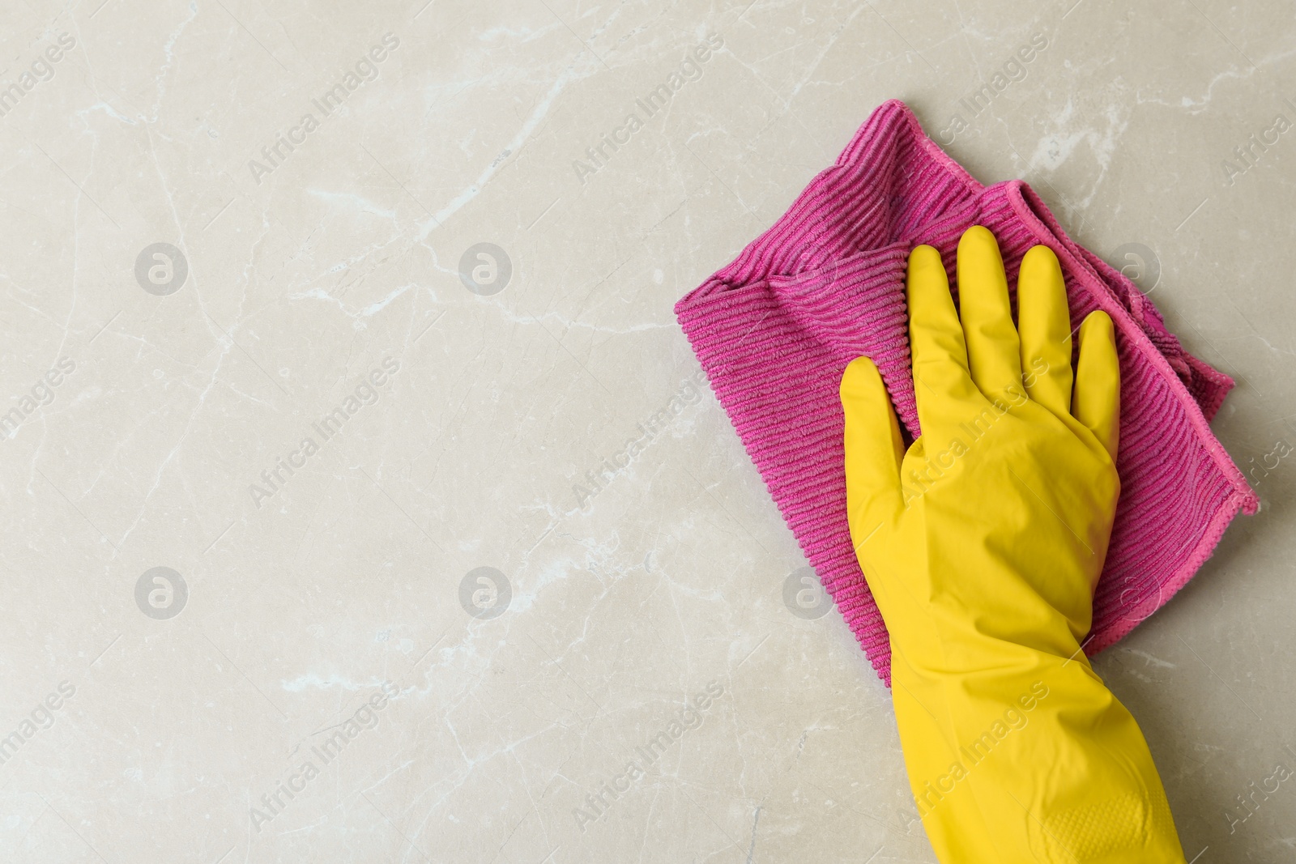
To fit around the ribbed microfiber rag, the fingers should spread 0.26 m.
The distance from the camera to the ribbed microfiber rag comes out to 0.48 m.
